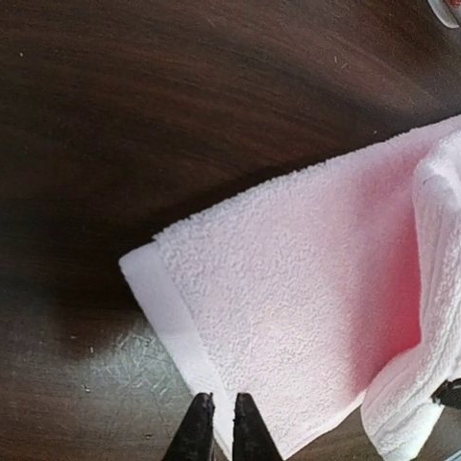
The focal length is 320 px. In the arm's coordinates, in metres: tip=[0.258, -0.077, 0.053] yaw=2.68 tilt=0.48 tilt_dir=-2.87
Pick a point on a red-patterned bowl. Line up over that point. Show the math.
Red-patterned bowl: pixel (457, 12)
Spot straight below the gripper: (188, 355)
Offset right in the picture ≈ 0.169 m
Offset up in the picture ≈ 0.198 m
Picture right, in the arm's axes = (cos(yaw), sin(yaw)) = (cos(2.68), sin(2.68)) = (-0.895, 0.445)
Picture up, in the arm's axes = (-sin(yaw), cos(yaw)) = (-0.445, -0.895)
Move = offset right × picture right + offset up × picture up = 0.169 × (-0.895, 0.445) + 0.198 × (-0.445, -0.895) = (-0.239, -0.102) m
New position = tip + move = (0.258, -0.077) + (-0.239, -0.102) = (0.019, -0.179) m
Length of the move = √((-0.239)² + (-0.102)²) = 0.260 m
Lined up before the move (within 0.02 m)? 0.260 ≥ 0.02, so no
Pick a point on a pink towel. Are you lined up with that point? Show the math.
Pink towel: pixel (333, 288)
Spot straight below the gripper: (188, 355)
Offset right in the picture ≈ 0.071 m
Offset up in the picture ≈ 0.024 m
Picture right, in the arm's axes = (cos(yaw), sin(yaw)) = (cos(2.68), sin(2.68)) = (-0.895, 0.445)
Picture up, in the arm's axes = (-sin(yaw), cos(yaw)) = (-0.445, -0.895)
Move = offset right × picture right + offset up × picture up = 0.071 × (-0.895, 0.445) + 0.024 × (-0.445, -0.895) = (-0.074, 0.010) m
New position = tip + move = (0.258, -0.077) + (-0.074, 0.010) = (0.184, -0.067) m
Length of the move = √((-0.074)² + 0.010²) = 0.075 m
Lined up (within 0.02 m)? 0.075 ≥ 0.02, so no
